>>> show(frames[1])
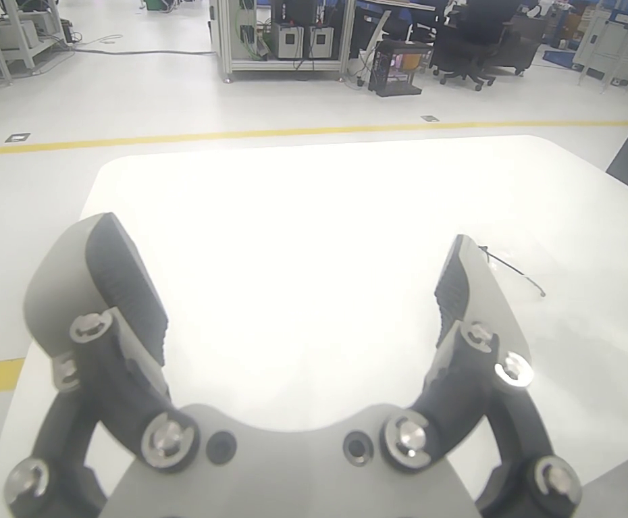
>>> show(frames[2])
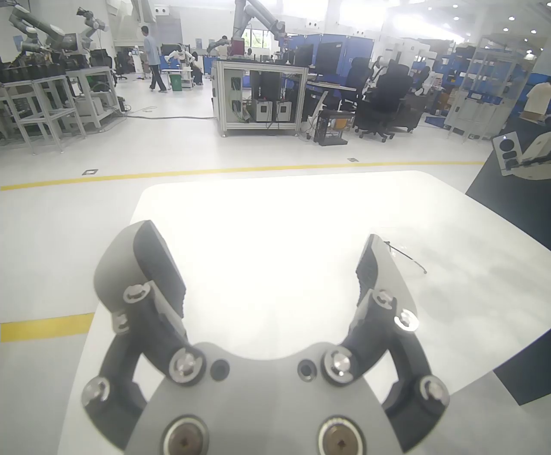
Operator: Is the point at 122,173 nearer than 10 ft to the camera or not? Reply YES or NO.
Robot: YES
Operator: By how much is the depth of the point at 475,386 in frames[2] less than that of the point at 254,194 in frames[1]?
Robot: 0.9 ft
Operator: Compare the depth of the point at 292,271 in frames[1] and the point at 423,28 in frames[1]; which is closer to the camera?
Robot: the point at 292,271 in frames[1]
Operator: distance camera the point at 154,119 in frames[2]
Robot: 12.0 ft
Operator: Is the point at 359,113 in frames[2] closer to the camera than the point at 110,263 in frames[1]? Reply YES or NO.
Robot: NO
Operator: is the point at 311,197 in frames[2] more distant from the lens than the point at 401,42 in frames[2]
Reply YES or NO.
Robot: NO
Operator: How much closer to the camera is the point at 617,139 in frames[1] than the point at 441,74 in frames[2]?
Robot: 9.0 ft
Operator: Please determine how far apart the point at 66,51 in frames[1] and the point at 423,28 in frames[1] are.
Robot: 13.9 ft
